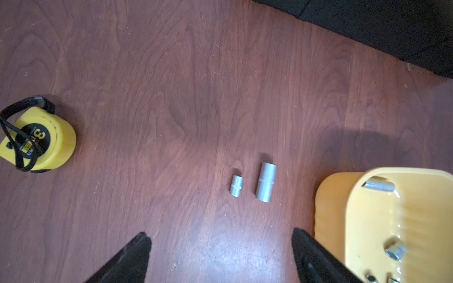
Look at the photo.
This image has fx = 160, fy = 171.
Reaching the yellow tape measure at pixel [37, 140] means the fingers travel 7.5 inches to the left, 0.8 inches up and 3.3 inches forward.
The axial distance from the jaws to the box at pixel [330, 208] is 2.9 inches.
The lateral shift required before the jaws line up with the box at pixel [330, 208] is 5.0 inches to the right.
